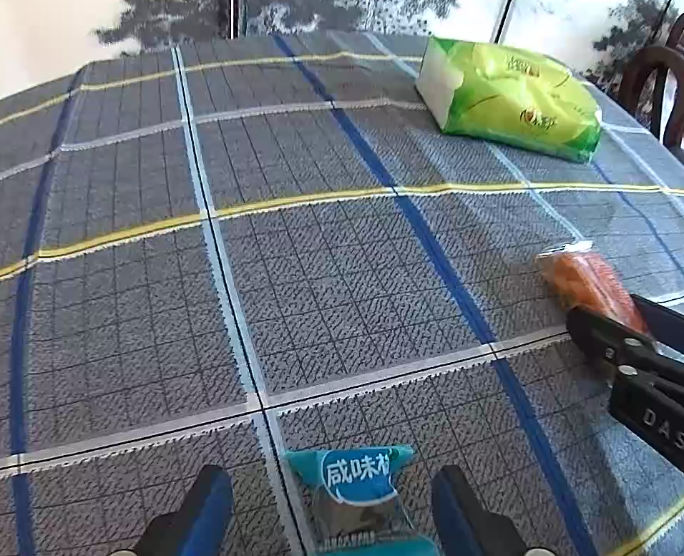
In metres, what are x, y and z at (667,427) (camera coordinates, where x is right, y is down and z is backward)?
(0.109, 0.043, -0.111)

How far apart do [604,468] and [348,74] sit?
349mm

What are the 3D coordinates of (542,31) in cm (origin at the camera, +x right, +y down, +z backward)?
(40.0, -52.6, -73.4)

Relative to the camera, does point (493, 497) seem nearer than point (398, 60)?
Yes

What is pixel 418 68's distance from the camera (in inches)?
15.70

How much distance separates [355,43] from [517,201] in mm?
272

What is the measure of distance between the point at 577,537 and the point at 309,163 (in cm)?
24.2

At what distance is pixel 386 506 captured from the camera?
0.381 feet

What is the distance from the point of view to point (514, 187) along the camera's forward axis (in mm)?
279

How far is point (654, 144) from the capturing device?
1.367 ft

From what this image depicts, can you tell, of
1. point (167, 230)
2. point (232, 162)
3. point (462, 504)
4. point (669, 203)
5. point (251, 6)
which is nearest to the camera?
point (462, 504)

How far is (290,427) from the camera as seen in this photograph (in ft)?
0.507

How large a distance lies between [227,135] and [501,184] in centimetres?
18.3

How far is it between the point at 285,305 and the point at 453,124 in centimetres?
19.6

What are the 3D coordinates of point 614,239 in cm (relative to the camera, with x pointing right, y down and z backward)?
(18.8, -3.5, -26.5)

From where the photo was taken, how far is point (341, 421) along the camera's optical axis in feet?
0.520

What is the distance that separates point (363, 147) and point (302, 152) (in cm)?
4.1

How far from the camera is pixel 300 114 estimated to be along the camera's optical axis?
30.4 centimetres

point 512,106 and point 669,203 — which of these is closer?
point 512,106

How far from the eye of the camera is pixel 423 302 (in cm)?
20.1

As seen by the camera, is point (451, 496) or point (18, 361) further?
point (18, 361)

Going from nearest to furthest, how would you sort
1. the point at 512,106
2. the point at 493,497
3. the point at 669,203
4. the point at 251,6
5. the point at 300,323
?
the point at 493,497
the point at 300,323
the point at 512,106
the point at 669,203
the point at 251,6

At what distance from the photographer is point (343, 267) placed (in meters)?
0.211
